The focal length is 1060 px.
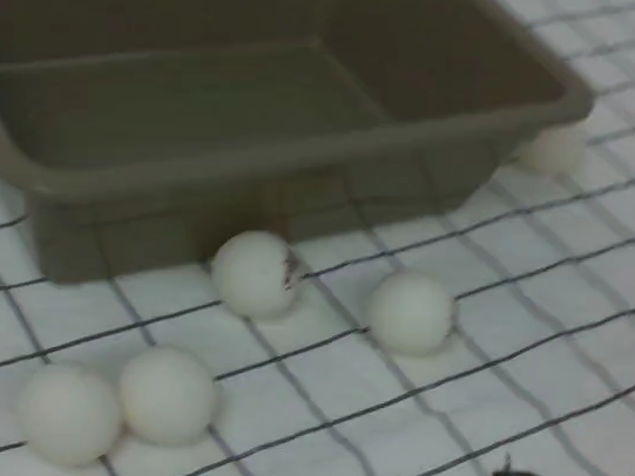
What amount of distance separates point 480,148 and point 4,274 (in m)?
0.228

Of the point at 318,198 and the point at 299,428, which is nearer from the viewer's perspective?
the point at 299,428

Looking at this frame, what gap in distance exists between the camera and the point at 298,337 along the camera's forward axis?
47.8 centimetres

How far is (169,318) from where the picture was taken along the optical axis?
46.6 cm

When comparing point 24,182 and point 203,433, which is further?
point 203,433

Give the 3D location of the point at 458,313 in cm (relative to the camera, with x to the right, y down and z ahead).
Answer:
(6.7, 3.7, 51.9)

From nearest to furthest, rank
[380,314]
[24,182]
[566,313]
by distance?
1. [24,182]
2. [380,314]
3. [566,313]

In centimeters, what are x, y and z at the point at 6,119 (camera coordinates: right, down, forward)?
(-15.9, -6.1, 53.4)

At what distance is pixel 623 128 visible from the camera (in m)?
0.697

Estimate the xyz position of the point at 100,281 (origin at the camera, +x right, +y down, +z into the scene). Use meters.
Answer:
(-0.098, 0.020, 0.471)

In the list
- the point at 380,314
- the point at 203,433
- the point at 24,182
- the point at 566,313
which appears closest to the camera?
the point at 24,182

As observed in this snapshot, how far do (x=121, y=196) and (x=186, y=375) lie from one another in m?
0.074

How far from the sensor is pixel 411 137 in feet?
1.518

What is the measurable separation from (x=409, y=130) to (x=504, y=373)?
12.1 centimetres

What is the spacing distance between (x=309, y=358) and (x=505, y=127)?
0.136 metres

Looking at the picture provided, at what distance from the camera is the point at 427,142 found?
18.38 inches

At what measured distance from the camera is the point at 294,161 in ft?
1.417

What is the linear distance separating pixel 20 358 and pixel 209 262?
0.355 feet

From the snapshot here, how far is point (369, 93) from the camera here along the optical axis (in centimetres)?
63.4

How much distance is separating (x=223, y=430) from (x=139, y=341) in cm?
5.7

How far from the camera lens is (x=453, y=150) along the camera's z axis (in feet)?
1.639

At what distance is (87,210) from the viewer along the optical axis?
1.352 ft

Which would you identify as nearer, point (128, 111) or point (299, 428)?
point (299, 428)
